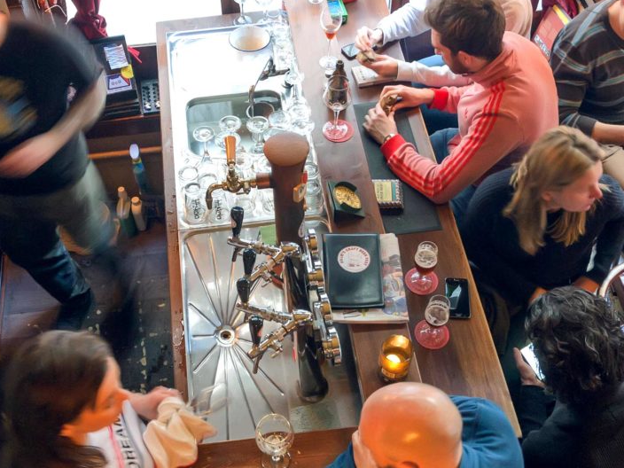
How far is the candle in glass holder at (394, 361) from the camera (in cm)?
227.0
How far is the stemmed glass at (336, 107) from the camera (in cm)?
292.2
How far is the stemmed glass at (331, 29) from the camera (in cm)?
334.6
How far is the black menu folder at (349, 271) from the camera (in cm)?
246.3
